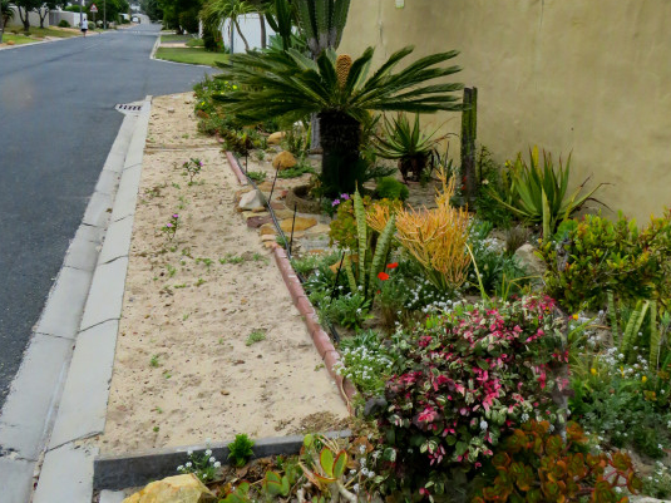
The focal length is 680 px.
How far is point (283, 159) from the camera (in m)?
8.195
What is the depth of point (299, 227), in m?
6.215
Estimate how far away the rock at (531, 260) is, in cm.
500.0
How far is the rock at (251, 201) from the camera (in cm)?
670.3
